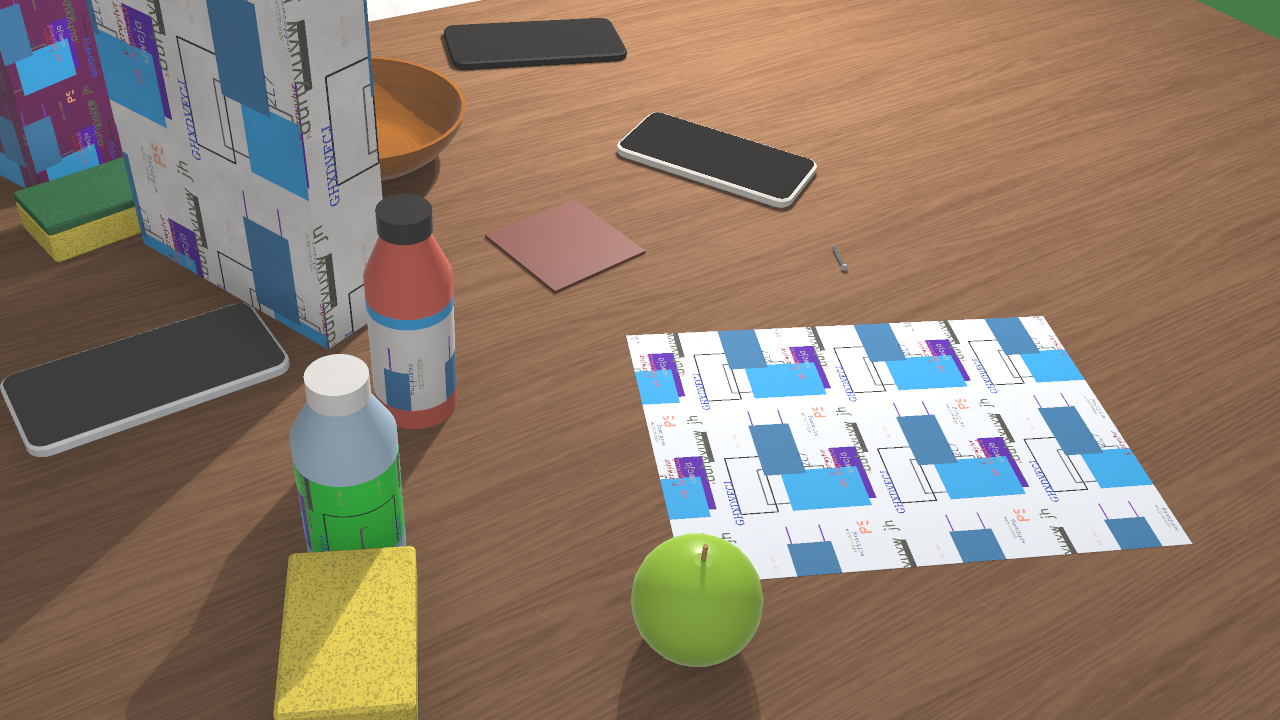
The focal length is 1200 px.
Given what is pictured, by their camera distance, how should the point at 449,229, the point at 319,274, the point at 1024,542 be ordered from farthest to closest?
the point at 449,229 → the point at 319,274 → the point at 1024,542

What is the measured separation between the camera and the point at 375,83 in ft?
3.21

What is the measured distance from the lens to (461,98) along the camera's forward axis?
0.93 meters

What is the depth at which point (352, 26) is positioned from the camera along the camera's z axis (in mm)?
661

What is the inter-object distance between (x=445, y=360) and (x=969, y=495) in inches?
12.45

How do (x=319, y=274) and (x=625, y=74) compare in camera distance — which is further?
(x=625, y=74)

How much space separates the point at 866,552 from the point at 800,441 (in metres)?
0.09

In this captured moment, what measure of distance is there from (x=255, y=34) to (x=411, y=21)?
1.668 ft

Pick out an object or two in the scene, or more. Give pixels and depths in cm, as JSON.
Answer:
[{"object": "bottle", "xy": [410, 315], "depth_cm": 66.0}]

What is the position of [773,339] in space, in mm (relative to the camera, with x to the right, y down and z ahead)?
(89, -14, 804)

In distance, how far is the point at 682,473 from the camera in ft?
2.31

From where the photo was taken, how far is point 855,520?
2.244ft

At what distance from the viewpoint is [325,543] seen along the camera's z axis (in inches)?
23.91

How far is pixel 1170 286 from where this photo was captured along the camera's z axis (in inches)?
34.83

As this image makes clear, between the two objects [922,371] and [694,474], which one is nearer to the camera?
[694,474]

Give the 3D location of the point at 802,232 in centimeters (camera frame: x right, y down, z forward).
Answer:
(12.2, -9.6, 90.4)

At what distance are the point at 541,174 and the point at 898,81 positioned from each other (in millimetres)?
372

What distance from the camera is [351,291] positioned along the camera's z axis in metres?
0.76
